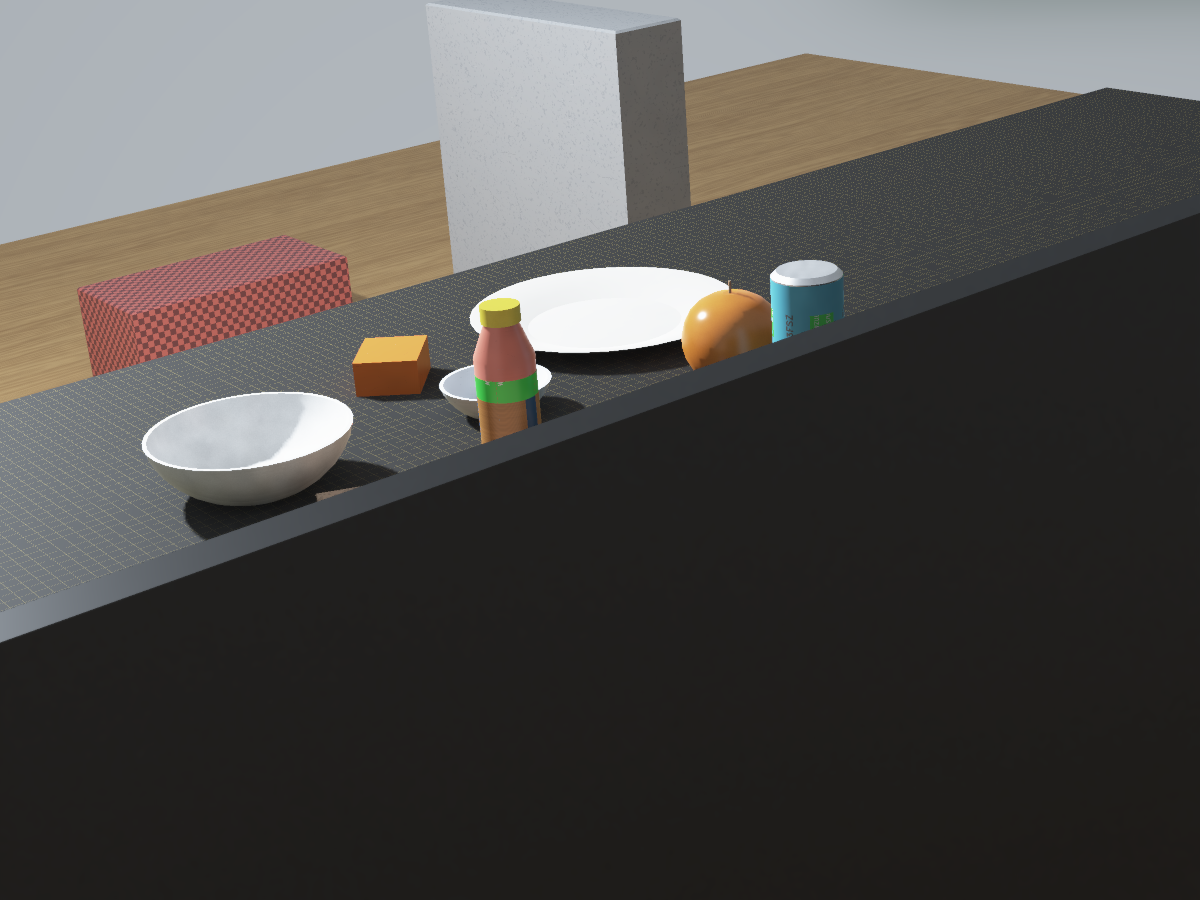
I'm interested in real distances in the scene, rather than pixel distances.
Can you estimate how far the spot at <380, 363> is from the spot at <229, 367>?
0.18 m
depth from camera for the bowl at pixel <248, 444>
I'd say 1.46 m.
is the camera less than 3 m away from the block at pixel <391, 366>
Yes.
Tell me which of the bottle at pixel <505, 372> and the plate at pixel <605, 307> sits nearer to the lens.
It's the bottle.
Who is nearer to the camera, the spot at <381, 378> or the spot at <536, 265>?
The nearer one is the spot at <381, 378>.
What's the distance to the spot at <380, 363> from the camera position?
The depth is 1.57 m.
